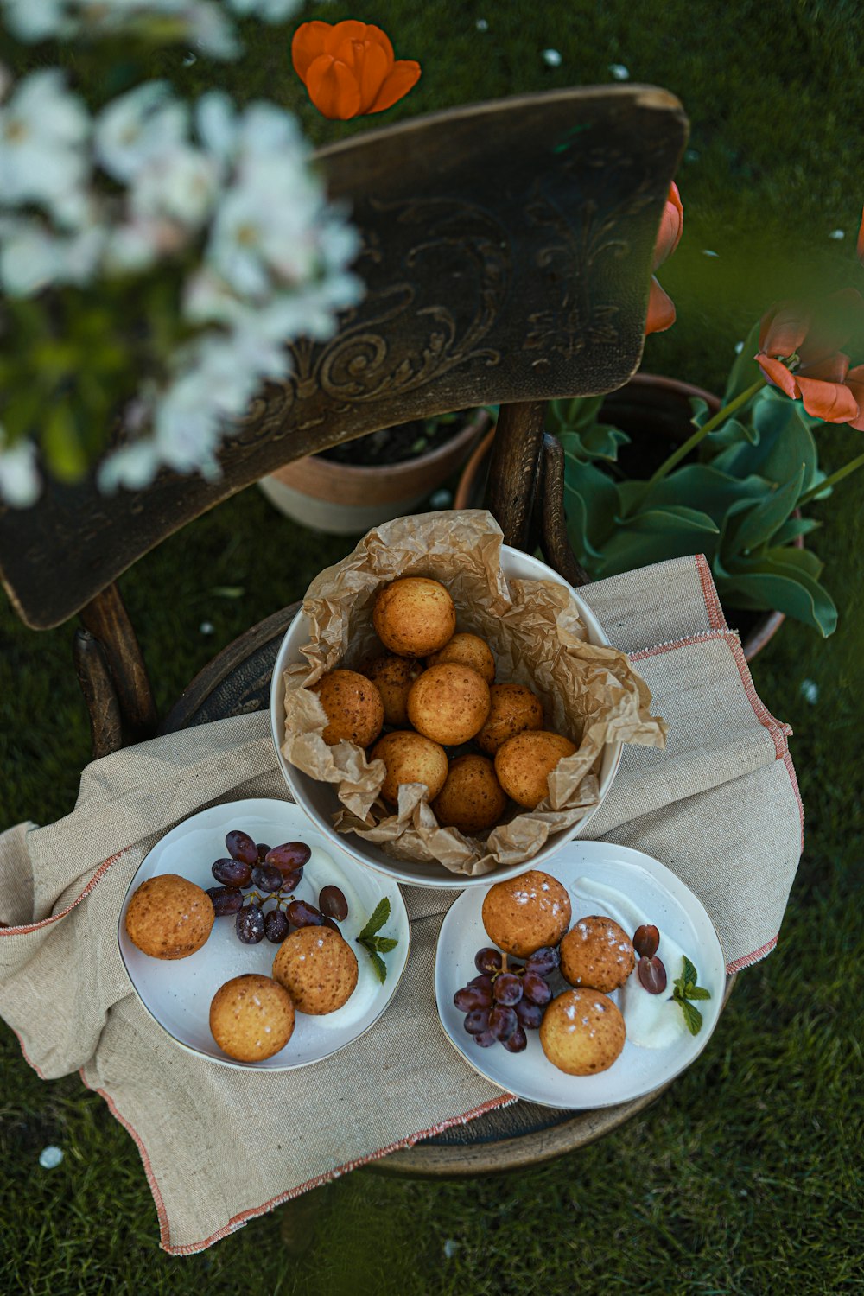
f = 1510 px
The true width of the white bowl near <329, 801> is one hundred ninety-two millimetres.
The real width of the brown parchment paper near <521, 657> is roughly two hundred four millimetres.
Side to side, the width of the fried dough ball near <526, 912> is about fifty-three millimetres.
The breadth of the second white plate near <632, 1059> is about one hundred sixty-nine millimetres.
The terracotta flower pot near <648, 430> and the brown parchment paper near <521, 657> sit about four hundred twelve millimetres from each other.
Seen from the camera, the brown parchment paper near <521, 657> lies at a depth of nine hundred seventeen millimetres.
